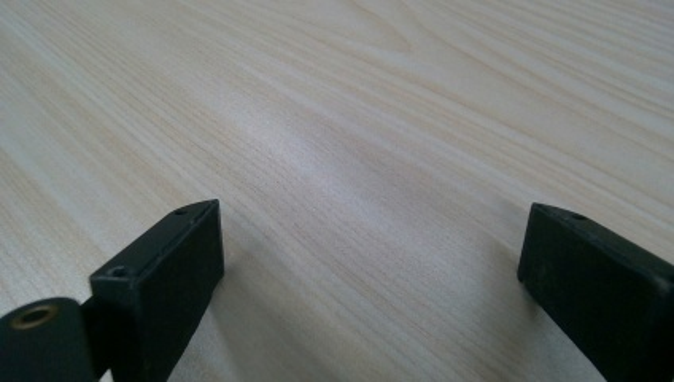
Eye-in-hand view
Measured from the camera, the spot at (172, 196) is 0.113m away.
Measured from the camera, the spot at (26, 94) is 0.135m away.
Measured from the camera, the spot at (631, 234) is 0.107m away.
Measured from the camera, the spot at (234, 129) is 0.126m away.
Measured from the camera, the spot at (29, 185) is 0.116m away.
Measured from the camera, the spot at (180, 303) is 0.064m away.
The depth of the spot at (244, 53) is 0.145m.
